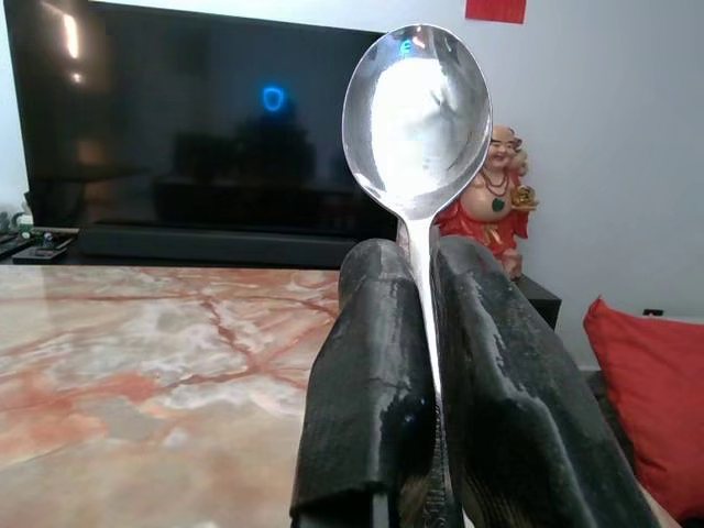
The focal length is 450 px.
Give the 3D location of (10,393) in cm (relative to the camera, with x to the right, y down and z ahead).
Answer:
(-30.4, 12.1, 39.3)

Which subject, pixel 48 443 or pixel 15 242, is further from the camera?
pixel 15 242

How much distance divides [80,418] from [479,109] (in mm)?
398

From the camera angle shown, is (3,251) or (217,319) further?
(3,251)

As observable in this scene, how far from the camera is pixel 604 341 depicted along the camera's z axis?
2.797 ft

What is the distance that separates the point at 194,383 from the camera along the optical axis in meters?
0.423

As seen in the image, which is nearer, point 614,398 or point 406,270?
point 406,270

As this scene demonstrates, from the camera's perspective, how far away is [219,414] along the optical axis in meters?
0.381

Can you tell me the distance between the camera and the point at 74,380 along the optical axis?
0.418 m

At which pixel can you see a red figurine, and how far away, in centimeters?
(488, 202), 130.2 centimeters

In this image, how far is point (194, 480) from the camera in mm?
309

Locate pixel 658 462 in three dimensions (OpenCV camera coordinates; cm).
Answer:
(50.4, 33.2, 70.3)

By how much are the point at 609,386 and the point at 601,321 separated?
0.127 metres

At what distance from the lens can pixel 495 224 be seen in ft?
4.428

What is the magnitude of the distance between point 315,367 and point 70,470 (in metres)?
0.338

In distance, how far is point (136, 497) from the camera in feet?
0.957

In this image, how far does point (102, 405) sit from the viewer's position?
0.383m
